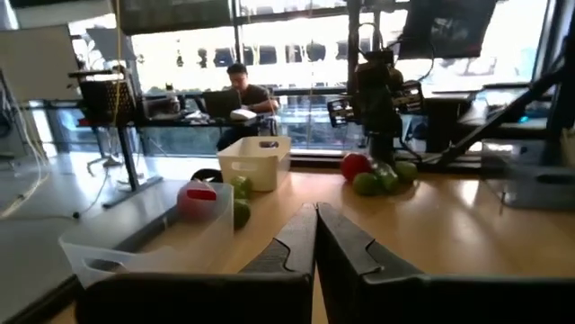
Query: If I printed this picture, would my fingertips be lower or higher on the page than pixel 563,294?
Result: higher
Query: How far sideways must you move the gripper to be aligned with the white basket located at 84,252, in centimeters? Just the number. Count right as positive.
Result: -23.3
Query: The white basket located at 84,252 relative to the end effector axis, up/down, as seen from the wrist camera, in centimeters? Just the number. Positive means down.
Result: 14.0
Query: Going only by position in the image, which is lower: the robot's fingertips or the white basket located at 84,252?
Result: the white basket located at 84,252
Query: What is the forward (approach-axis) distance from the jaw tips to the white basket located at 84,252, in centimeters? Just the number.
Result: 16.4
